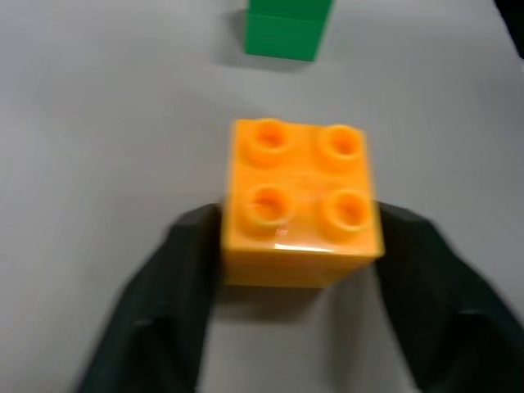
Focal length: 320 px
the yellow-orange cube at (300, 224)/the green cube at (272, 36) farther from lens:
the green cube
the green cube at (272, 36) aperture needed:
1.6 cm
